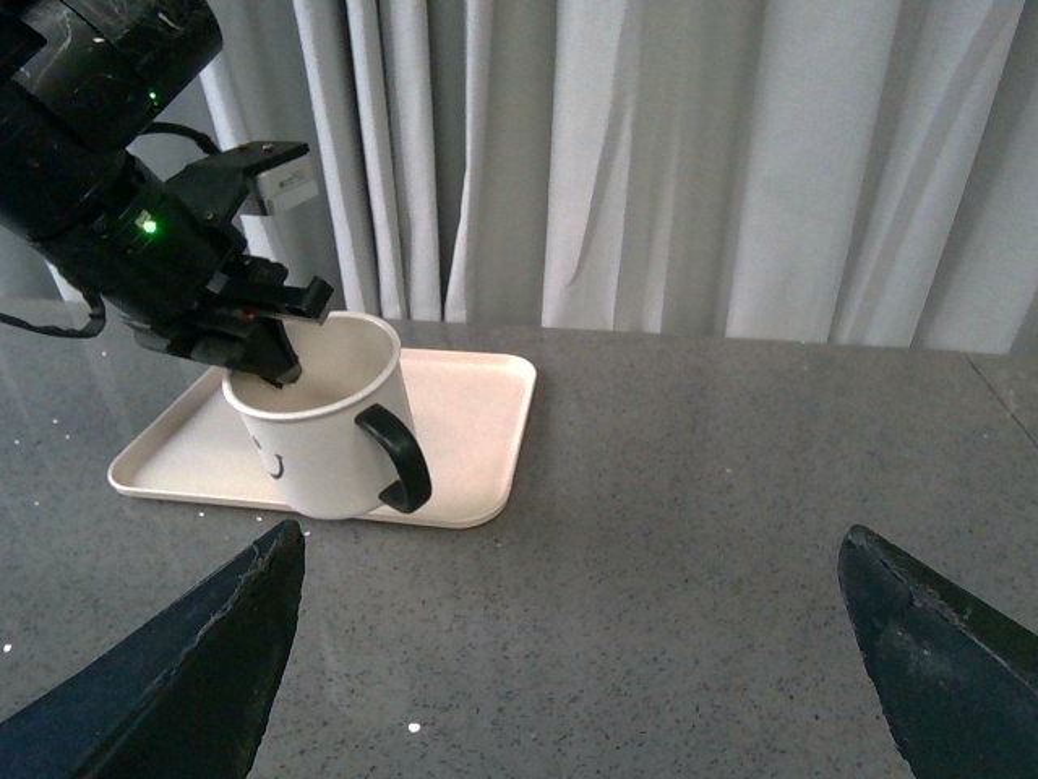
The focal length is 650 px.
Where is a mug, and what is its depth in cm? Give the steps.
Location: (333, 434)
Edges: (253, 438), (407, 404)
Apparent size = √((407 - 253)² + (438 - 404)²) = 158 px
True size ≈ 8.3 cm
Distance from the camera = focal length × true size / apparent size = 650 × 8.3 / 158 = 34.1 cm
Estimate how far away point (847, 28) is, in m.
0.473
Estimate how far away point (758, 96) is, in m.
0.532
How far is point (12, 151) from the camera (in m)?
0.230
